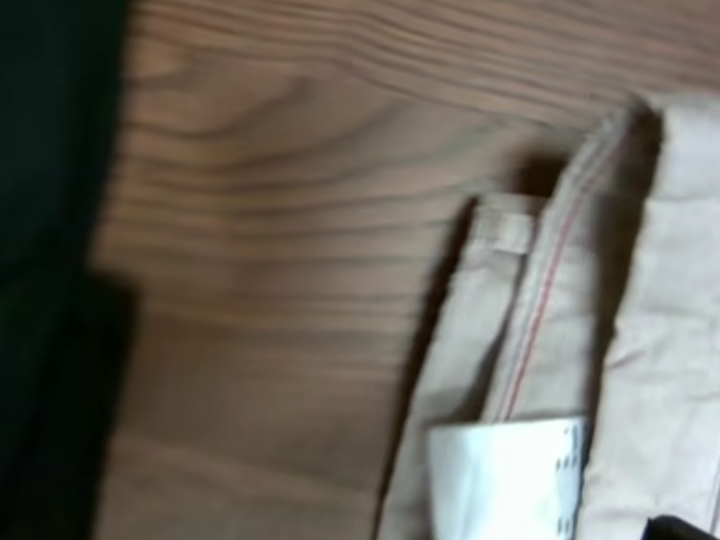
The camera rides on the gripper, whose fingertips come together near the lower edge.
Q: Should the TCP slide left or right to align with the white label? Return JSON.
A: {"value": "right"}
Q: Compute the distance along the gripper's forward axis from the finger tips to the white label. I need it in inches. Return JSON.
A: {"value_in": 2.6}
